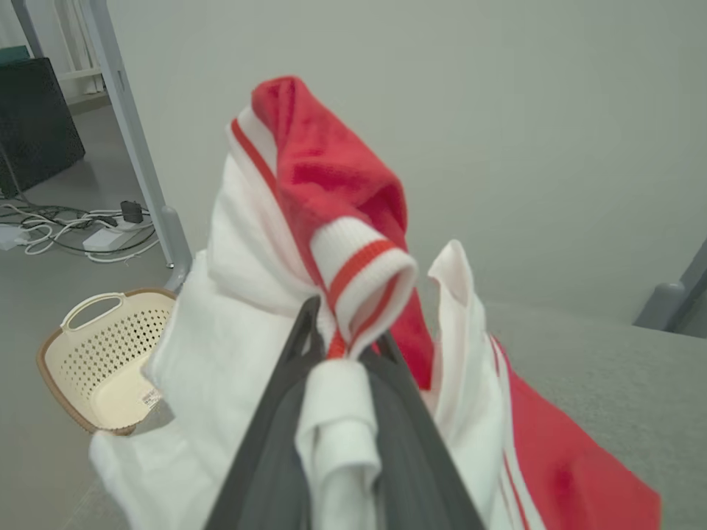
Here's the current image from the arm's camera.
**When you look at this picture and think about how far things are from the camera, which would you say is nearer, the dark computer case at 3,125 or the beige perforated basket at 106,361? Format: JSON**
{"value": "beige perforated basket"}

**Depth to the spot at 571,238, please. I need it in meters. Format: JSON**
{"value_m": 0.587}

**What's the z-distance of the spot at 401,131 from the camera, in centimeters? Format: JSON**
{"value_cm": 57.1}

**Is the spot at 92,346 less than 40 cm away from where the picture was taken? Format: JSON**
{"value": false}

